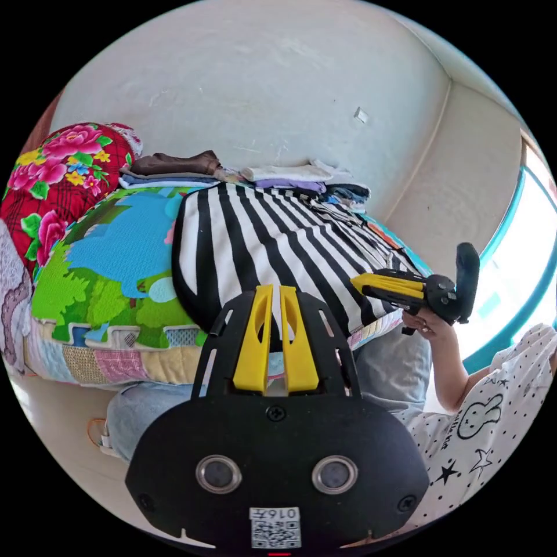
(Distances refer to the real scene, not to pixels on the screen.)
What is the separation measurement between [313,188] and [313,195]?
0.057 m

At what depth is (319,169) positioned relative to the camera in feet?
3.538

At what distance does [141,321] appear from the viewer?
213mm

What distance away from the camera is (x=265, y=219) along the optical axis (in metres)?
0.577

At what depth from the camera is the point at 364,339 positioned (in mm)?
434

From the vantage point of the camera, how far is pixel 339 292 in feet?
1.325

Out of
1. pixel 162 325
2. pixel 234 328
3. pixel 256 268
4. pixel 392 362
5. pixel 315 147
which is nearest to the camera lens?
pixel 234 328

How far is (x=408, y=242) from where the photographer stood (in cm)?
192.0

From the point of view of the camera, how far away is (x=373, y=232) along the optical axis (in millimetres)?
928

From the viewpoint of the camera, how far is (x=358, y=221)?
964 millimetres

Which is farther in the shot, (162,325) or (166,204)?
(166,204)

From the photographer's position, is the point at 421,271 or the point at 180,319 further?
the point at 421,271

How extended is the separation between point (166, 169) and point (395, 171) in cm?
243.6

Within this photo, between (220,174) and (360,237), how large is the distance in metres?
0.792

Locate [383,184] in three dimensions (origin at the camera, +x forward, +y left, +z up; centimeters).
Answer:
(162.9, -134.1, 130.2)

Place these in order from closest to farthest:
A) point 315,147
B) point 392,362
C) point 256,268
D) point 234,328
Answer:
point 234,328
point 256,268
point 392,362
point 315,147

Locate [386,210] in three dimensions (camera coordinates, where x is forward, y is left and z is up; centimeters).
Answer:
(200.5, -160.2, 112.9)

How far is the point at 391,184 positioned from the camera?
5.434 feet

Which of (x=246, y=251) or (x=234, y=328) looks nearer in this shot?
(x=234, y=328)

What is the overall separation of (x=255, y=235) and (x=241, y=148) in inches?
41.52

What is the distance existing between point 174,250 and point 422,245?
2.709m

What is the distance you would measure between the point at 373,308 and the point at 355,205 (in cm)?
111.4

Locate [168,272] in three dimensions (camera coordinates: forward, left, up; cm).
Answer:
(29.3, 23.3, 2.7)
